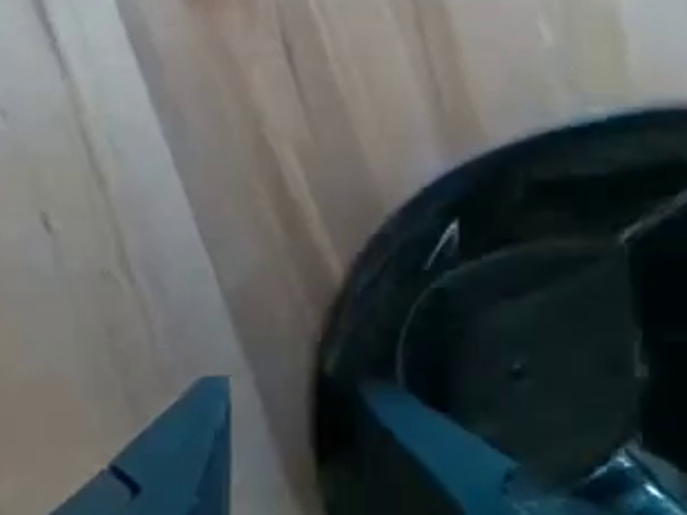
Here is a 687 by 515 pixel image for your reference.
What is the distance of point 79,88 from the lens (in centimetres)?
10.6

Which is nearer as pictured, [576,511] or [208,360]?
[576,511]

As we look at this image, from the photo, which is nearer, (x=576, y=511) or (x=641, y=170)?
(x=576, y=511)

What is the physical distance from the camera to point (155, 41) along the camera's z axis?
11.0cm

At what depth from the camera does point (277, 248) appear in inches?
4.61

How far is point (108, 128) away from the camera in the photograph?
10.8cm

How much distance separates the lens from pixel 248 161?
116mm

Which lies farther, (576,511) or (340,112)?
(340,112)

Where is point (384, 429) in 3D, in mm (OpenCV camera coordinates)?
(4, 20, 85)

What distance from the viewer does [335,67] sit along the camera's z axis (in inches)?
4.74

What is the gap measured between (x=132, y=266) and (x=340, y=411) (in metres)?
0.040

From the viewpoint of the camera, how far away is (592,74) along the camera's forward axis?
0.434ft

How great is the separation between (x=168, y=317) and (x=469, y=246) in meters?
0.048

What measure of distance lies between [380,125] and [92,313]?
0.055 meters

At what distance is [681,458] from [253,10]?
0.329 ft

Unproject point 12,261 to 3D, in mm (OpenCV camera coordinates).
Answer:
(-50, 1, 104)

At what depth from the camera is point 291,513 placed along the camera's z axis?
0.390 ft

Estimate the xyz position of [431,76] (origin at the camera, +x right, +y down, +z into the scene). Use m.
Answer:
(0.014, -0.029, 0.121)

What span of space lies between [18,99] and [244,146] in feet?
0.116

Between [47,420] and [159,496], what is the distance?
0.171 ft

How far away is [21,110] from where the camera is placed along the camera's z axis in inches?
4.05
